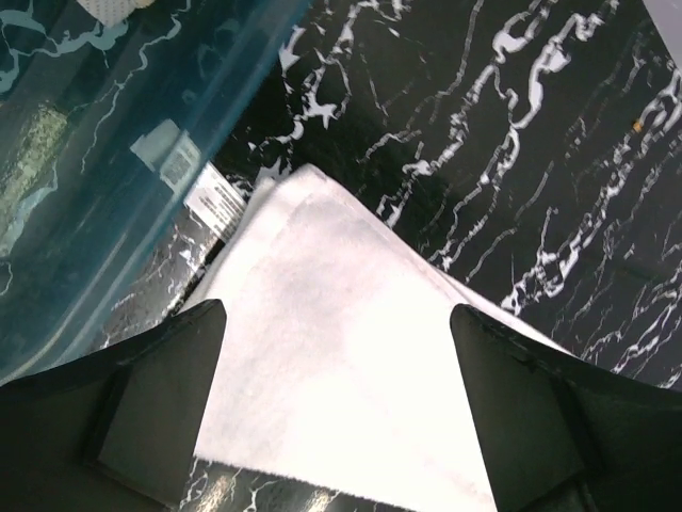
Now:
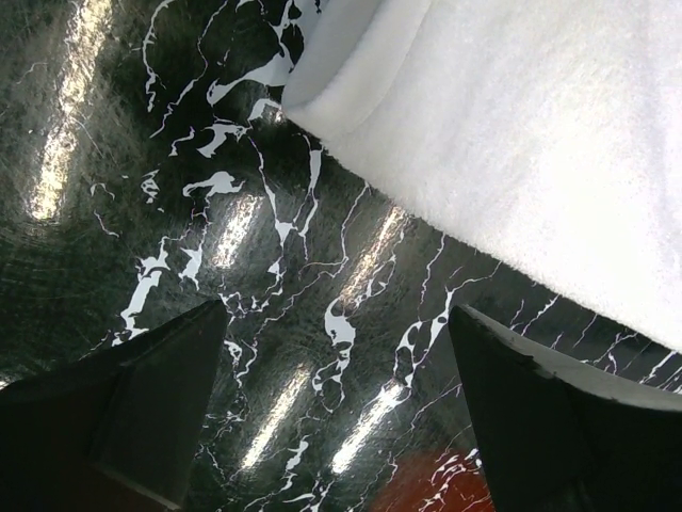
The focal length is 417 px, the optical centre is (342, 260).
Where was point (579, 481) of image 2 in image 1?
on the gripper
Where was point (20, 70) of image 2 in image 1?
out of view
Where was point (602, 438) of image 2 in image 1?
on the gripper
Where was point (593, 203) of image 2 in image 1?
[335, 441]
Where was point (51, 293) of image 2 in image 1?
out of view
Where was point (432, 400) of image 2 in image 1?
out of view
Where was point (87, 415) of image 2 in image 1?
on the gripper
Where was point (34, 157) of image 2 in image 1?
out of view
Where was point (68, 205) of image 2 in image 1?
out of view
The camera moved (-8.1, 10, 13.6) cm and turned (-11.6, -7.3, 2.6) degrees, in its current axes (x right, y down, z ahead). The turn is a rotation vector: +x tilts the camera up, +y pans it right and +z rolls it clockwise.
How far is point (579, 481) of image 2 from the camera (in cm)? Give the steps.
In image 1: it moves with the camera, so can't triangulate
Depth ≈ 7.1 cm
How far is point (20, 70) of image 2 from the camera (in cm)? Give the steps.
In image 1: out of view, so can't triangulate
Depth ≈ 12.9 cm
